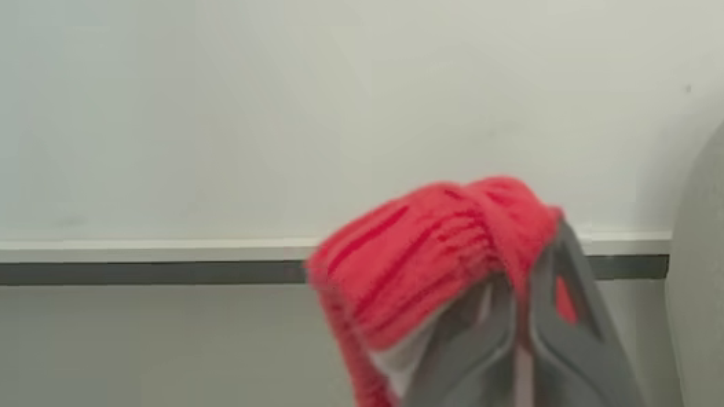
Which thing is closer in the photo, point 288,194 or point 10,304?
point 288,194

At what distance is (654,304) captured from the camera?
0.735 meters

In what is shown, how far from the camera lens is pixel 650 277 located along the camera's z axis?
760 mm

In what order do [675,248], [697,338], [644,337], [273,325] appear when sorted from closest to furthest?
[697,338] < [675,248] < [644,337] < [273,325]

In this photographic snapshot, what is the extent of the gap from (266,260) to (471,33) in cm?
38.1

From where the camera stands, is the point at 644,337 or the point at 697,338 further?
the point at 644,337

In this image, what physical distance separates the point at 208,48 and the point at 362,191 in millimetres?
210

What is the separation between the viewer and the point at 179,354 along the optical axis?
84.2 centimetres

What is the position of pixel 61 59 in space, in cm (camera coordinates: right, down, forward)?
(-29.0, -14.3, 77.1)

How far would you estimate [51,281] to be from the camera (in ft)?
3.168

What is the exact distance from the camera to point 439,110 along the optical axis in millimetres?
704

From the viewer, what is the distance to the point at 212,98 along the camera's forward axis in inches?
29.79

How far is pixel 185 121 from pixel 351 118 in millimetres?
177

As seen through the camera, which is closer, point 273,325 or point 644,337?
point 644,337

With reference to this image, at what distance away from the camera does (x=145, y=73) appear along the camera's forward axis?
29.82 inches

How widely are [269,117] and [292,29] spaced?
0.345 feet

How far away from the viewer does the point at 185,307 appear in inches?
35.33

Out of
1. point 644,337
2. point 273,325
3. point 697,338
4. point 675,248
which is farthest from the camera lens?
point 273,325

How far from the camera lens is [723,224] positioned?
1.460 ft

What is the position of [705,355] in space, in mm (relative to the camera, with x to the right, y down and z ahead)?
(247, 112, 448)

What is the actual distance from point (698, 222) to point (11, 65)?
0.691 meters

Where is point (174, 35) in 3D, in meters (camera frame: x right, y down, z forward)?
(-0.174, -0.163, 0.723)

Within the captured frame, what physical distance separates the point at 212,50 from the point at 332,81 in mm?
117
